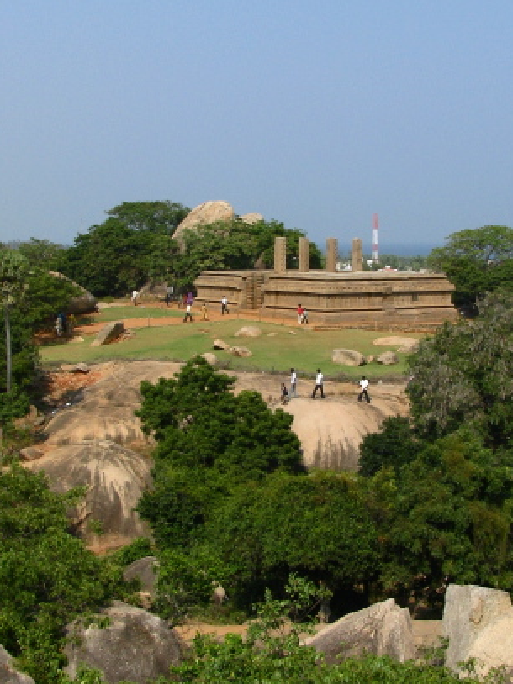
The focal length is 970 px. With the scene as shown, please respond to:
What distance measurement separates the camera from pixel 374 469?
92.2 feet

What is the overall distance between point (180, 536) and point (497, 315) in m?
13.1

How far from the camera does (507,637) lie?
51.1 feet

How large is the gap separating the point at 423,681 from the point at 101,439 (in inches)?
852

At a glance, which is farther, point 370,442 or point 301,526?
point 370,442

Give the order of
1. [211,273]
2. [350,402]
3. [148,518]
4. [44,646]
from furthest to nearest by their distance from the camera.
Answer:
[211,273], [350,402], [148,518], [44,646]

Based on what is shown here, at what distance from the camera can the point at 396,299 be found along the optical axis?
45025 mm

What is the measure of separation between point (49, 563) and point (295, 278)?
2841 centimetres

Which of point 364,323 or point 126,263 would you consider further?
point 126,263

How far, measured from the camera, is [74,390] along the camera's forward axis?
35610 mm

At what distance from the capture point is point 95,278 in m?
58.3

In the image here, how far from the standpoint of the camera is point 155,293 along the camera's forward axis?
2240 inches

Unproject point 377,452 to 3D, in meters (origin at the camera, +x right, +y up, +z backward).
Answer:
(3.50, -3.20, -28.21)

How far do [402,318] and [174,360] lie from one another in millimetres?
13164

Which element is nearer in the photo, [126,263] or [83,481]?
[83,481]

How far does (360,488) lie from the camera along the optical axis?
24.3 meters

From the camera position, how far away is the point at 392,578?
73.4ft

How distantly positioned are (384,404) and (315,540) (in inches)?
439

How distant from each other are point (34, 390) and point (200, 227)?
2419cm

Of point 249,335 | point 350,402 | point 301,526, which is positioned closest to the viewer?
point 301,526

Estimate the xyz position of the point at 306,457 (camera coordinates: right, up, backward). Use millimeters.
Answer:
(1552, -3563, -30084)

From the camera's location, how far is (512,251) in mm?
62988

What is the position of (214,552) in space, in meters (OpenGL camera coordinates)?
(-0.99, -4.92, -23.01)
